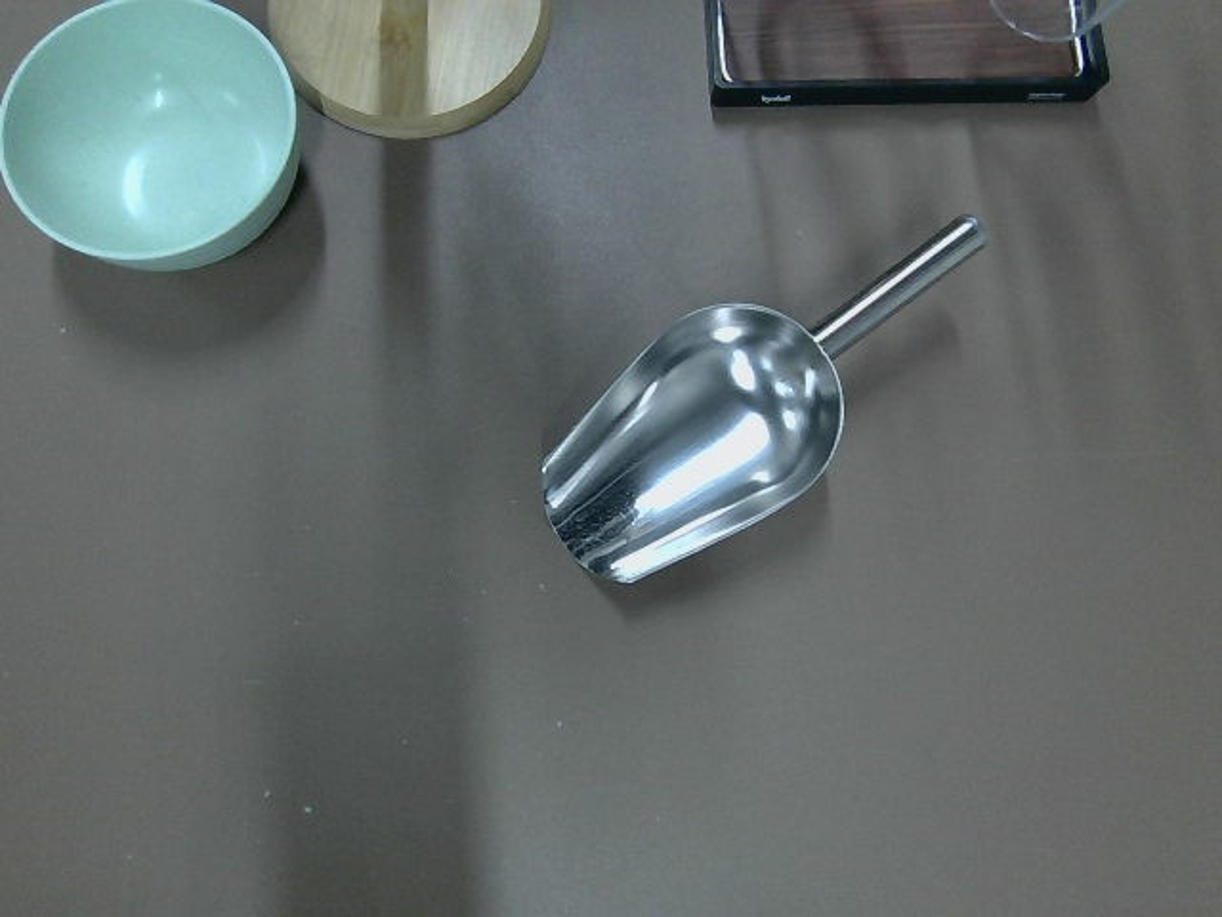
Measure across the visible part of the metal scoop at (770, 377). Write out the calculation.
Actual span ≈ 20.3 cm
Opposite edges: (574, 557), (895, 265)
Apparent span = sqrt((895 - 574)^2 + (557 - 265)^2) = 434 px
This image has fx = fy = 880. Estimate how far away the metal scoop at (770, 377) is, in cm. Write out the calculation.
Distance = focal length * actual span / apparent span = 880 * 20.3 / 434 = 41.2 cm
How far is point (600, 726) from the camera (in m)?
0.409
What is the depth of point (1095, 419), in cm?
44.8
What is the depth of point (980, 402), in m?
0.448
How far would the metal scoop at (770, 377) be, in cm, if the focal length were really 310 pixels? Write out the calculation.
Distance = focal length * actual span / apparent span = 310 * 20.3 / 434 = 14.5 cm
